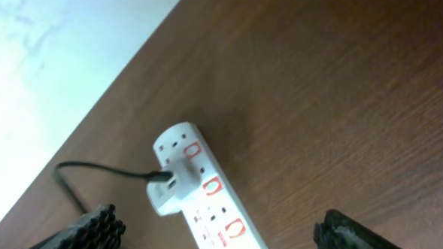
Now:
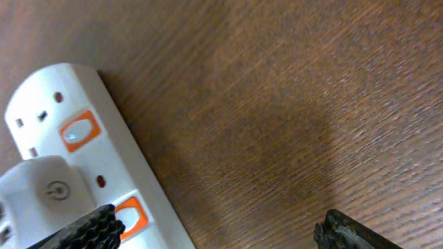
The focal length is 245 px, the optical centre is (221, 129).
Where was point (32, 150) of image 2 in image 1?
[167, 160]
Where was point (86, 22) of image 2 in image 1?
[191, 104]
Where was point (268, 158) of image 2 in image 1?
[273, 160]
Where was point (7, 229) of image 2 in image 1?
[174, 180]
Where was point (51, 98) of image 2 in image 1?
[180, 136]
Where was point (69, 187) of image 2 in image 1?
[193, 169]
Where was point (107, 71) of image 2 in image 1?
[200, 126]
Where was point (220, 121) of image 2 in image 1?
[253, 146]
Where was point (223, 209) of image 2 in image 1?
[254, 184]
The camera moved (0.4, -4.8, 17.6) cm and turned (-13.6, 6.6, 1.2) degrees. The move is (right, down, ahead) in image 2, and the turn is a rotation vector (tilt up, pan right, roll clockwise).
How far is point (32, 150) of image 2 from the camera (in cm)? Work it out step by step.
Same point in image 1: (167, 160)
Lens distortion: small
With the camera's turn undone = (167, 160) rotated by (13.6, -6.6, -1.2) degrees = (137, 103)
Shift in x = 137 - 32 = 105 px
Pixels from centre = 137 - 221 = -84 px
Depth = (focal length * move right - pixels from centre * move ahead) / shift = (245 * 0.4 - (-84) * 17.6) / 105 = (98 - (-1478.4)) / 105 = 1576.4 / 105 = 15.0 cm
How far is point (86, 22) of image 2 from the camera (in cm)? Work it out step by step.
Same point in image 1: (191, 104)
Lens distortion: small
With the camera's turn undone = (191, 104) rotated by (13.6, -6.6, -1.2) degrees = (158, 42)
Shift in x = 158 - 86 = 72 px
Pixels from centre = 158 - 221 = -63 px
Depth = (focal length * move right - pixels from centre * move ahead) / shift = (245 * 0.4 - (-63) * 17.6) / 72 = (98 - (-1108.8)) / 72 = 1206.8 / 72 = 16.8 cm
